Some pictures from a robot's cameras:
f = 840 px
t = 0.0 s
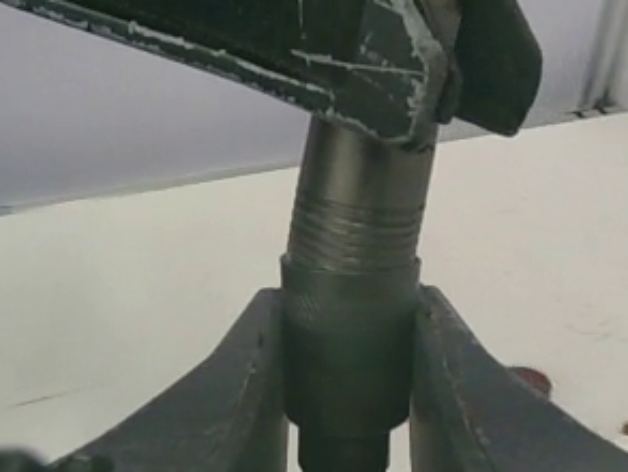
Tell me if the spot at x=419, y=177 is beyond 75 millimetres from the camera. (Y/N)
Y.
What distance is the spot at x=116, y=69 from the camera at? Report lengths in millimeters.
754
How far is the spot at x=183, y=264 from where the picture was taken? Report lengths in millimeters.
673
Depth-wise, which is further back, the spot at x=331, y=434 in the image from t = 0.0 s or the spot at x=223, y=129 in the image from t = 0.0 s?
spot at x=223, y=129 in the image from t = 0.0 s
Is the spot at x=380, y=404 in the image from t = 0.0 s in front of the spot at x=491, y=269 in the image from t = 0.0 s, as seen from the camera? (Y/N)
Y.
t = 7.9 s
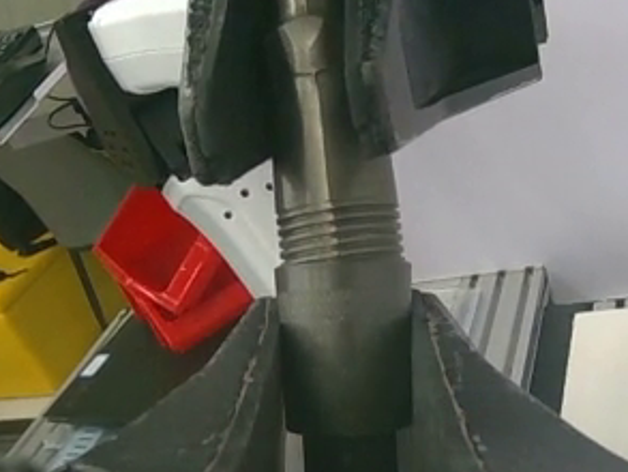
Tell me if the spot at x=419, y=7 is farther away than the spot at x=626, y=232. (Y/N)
N.
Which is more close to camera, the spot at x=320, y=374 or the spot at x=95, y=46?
spot at x=320, y=374
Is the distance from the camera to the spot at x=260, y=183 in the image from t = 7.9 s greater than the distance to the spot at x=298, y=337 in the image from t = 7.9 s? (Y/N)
Y.
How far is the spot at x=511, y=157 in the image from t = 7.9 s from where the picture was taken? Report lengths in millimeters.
799
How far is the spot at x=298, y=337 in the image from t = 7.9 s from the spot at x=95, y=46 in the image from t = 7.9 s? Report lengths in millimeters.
391
